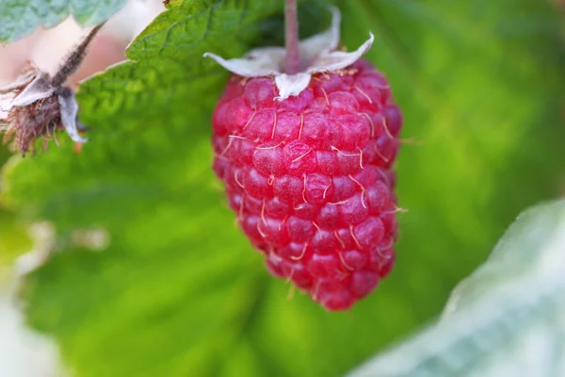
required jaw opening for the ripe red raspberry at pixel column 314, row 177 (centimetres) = 1.8
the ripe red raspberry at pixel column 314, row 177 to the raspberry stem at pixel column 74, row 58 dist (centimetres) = 2.8
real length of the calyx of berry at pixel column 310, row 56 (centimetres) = 1.8
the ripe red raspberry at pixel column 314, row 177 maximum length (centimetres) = 2.5
